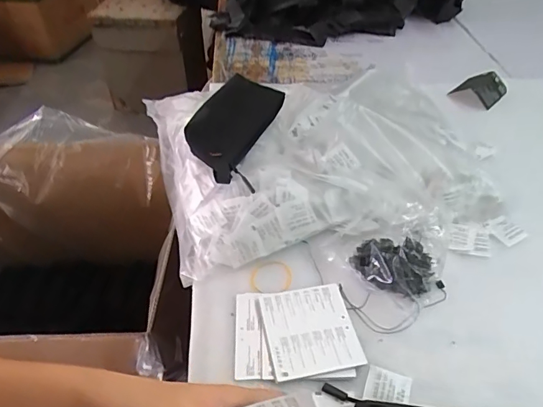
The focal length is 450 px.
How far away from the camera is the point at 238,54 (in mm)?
999

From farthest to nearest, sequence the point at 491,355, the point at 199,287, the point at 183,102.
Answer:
the point at 183,102
the point at 199,287
the point at 491,355

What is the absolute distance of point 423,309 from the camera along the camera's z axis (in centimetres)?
49.4

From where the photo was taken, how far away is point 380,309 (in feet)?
1.620

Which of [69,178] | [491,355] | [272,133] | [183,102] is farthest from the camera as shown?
[69,178]

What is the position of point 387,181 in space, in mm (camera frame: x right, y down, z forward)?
(149, -29, 578)

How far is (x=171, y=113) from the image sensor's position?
28.08 inches

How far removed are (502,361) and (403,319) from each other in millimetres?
101

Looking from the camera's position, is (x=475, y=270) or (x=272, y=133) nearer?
(x=475, y=270)

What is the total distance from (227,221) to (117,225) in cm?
61.4

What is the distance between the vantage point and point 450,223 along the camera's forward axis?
58.4 centimetres

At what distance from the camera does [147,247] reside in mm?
1081

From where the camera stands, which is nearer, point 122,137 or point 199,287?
point 199,287

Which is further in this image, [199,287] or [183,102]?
[183,102]

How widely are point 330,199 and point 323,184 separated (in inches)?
0.89

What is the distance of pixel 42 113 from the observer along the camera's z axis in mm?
984

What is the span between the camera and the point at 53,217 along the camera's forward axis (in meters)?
1.087

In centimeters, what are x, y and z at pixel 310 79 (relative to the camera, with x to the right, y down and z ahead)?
(8.0, -25.5, 92.4)

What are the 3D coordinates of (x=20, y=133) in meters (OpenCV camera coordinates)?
(-0.552, -0.154, 0.994)

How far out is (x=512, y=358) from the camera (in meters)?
0.451

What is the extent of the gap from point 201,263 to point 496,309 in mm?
338

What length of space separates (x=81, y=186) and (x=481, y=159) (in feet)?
2.792

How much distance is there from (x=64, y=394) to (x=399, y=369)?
300 mm
